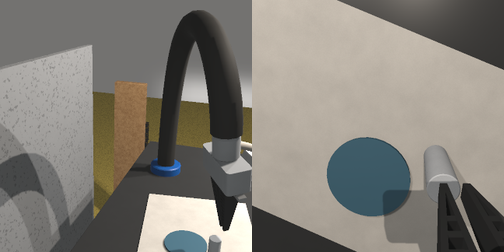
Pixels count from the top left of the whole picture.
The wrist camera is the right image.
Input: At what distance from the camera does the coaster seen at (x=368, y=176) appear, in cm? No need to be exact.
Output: 21 cm
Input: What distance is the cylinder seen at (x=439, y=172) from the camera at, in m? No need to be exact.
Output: 0.14 m
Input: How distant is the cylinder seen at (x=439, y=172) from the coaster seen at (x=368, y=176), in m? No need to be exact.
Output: 0.09 m
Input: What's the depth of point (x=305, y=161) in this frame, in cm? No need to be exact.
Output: 22 cm
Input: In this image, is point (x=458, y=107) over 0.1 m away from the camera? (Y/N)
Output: Y
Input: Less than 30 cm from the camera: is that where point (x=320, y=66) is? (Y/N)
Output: Y
